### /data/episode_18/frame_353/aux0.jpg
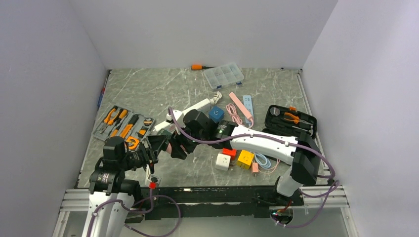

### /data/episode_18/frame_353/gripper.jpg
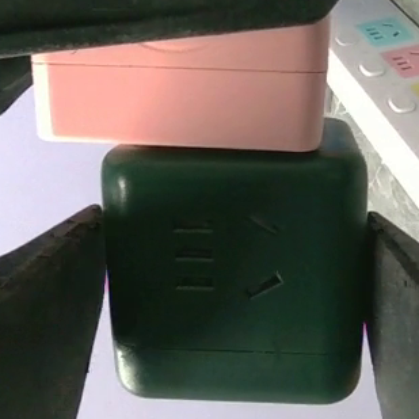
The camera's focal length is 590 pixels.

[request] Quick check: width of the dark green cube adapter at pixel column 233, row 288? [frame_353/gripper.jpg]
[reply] 2 inches.
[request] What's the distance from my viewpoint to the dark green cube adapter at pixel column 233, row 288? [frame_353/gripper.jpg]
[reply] 5 inches.
